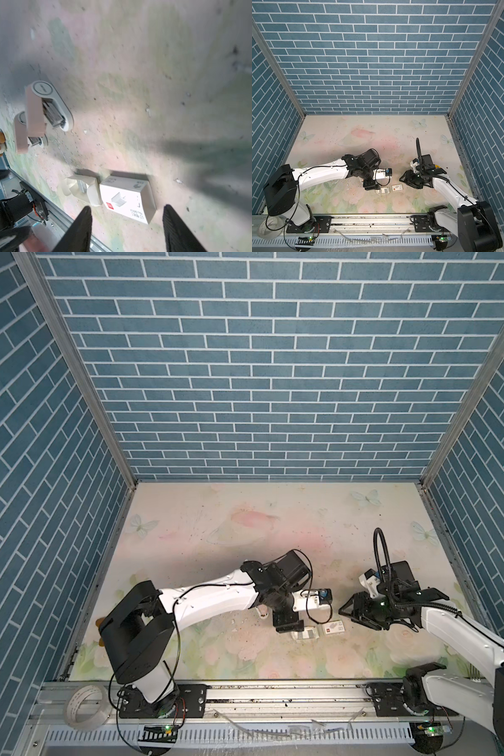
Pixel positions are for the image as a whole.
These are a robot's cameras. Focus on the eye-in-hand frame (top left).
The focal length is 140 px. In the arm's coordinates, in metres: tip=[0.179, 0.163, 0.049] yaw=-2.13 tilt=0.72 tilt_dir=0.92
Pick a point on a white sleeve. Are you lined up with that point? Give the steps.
White sleeve: at (127, 200)
Spot straight below the gripper: (155, 178)
Error right in the image ≈ -0.016 m
Error up in the image ≈ -0.020 m
Image right, in the arm's axes = (cos(yaw), sin(yaw)) = (cos(-2.13), sin(-2.13)) = (-0.531, -0.848)
Image up, in the arm's axes = (-sin(yaw), cos(yaw)) = (0.848, -0.531)
Move = error right · image right + error up · image up = -0.016 · (-0.531, -0.848) + (-0.020) · (0.848, -0.531) = (-0.008, 0.024) m
Target = tip + move = (0.179, 0.163) + (-0.008, 0.024) = (0.171, 0.187) m
Distance to move = √((-0.008)² + 0.024²) = 0.025 m
Lined up (within 0.02 m)? 0.025 ≥ 0.02, so no
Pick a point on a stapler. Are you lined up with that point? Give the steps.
Stapler: at (51, 109)
Spot straight below the gripper: (155, 178)
Error right in the image ≈ -0.135 m
Error up in the image ≈ 0.038 m
Image right, in the arm's axes = (cos(yaw), sin(yaw)) = (cos(-2.13), sin(-2.13)) = (-0.531, -0.848)
Image up, in the arm's axes = (-sin(yaw), cos(yaw)) = (0.848, -0.531)
Move = error right · image right + error up · image up = -0.135 · (-0.531, -0.848) + 0.038 · (0.848, -0.531) = (0.104, 0.094) m
Target = tip + move = (0.179, 0.163) + (0.104, 0.094) = (0.283, 0.257) m
Distance to move = √(0.104² + 0.094²) = 0.140 m
Lined up (within 0.02 m)? 0.140 ≥ 0.02, so no
